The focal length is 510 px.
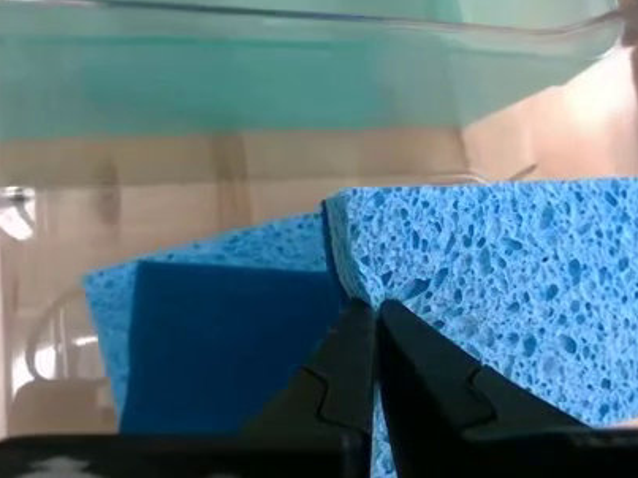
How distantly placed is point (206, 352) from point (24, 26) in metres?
0.135

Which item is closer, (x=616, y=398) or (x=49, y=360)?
(x=616, y=398)

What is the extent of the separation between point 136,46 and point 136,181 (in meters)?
0.051

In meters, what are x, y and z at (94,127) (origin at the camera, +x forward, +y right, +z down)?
(0.182, -0.078, -0.039)

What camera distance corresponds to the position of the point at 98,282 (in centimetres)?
15.0

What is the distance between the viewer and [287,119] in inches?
7.88

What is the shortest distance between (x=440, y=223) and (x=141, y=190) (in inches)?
4.26

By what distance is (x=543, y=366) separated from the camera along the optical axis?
0.420 ft

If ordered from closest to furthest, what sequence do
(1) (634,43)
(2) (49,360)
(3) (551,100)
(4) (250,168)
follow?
(2) (49,360)
(4) (250,168)
(3) (551,100)
(1) (634,43)

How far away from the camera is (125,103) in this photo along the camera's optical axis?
0.187 metres

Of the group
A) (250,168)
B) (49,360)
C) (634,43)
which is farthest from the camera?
(634,43)

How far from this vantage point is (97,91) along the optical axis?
0.608ft

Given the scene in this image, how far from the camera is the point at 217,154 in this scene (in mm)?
193

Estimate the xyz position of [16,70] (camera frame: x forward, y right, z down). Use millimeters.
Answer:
(179, -103, -58)

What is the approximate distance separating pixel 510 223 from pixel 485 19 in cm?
15.8

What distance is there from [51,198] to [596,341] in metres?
0.171

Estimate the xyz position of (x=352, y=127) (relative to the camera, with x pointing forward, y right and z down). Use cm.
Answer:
(21.1, 1.4, -4.6)

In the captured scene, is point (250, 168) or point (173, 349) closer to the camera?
point (173, 349)

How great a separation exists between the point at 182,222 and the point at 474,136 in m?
0.132

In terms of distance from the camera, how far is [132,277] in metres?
0.148

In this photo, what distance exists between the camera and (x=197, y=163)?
19.0 centimetres

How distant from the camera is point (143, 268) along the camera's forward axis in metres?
0.145

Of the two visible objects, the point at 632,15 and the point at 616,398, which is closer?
the point at 616,398
